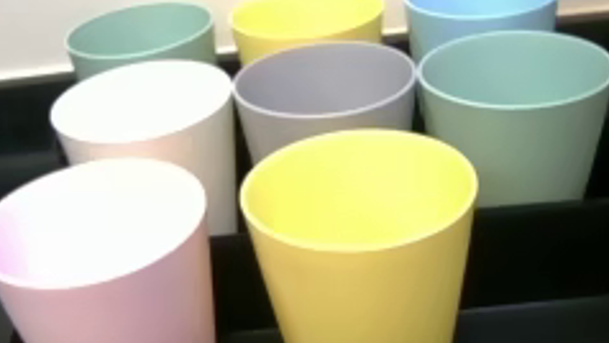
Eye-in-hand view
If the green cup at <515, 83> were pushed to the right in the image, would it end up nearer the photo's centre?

no

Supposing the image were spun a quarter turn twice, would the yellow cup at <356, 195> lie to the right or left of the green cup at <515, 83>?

right

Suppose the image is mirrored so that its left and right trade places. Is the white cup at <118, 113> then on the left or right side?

right

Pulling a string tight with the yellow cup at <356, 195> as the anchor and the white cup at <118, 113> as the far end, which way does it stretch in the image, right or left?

left

